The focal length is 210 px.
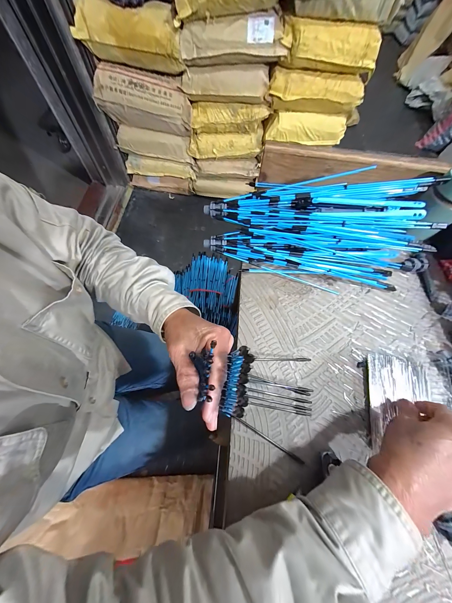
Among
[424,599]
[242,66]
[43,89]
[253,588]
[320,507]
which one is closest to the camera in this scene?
[253,588]

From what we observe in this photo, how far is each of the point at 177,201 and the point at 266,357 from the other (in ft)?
4.560

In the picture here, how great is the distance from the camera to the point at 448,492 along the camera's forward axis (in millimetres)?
175

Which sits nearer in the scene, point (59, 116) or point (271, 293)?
point (271, 293)

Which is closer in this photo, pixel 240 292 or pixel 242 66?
pixel 240 292

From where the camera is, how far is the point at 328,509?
0.558 feet

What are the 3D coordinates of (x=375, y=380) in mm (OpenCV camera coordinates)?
(207, 109, 289)

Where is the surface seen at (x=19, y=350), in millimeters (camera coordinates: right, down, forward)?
(-170, 41, 172)

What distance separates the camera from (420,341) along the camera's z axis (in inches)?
12.61

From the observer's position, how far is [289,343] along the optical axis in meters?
0.306

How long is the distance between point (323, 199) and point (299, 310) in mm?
165

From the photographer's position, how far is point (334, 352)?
30.4 cm

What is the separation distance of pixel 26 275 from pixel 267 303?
0.294 meters

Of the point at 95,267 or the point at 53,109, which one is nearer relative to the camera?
the point at 95,267

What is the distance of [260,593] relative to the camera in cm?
13.3

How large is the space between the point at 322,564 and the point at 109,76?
1515 mm

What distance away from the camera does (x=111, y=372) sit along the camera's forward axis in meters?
0.399

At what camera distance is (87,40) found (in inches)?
32.22

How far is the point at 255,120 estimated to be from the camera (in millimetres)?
1057

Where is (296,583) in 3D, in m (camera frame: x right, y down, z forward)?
(0.046, 0.182, 0.135)

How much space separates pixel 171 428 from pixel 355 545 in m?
0.365

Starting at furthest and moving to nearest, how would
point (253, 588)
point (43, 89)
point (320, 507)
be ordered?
point (43, 89), point (320, 507), point (253, 588)

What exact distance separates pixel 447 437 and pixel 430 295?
0.833 feet
